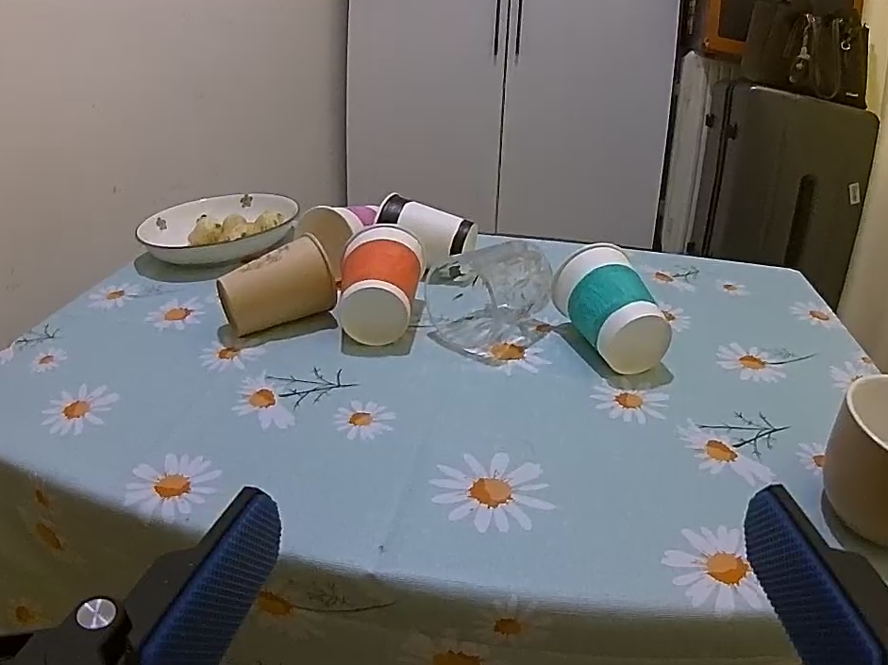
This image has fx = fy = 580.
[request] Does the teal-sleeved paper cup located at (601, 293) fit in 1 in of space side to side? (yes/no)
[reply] no
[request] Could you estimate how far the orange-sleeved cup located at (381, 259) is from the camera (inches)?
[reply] 17.7 in
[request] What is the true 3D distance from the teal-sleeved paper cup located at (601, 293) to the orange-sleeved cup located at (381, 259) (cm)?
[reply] 17.3 cm
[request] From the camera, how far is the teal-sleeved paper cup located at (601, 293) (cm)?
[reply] 42.8 cm
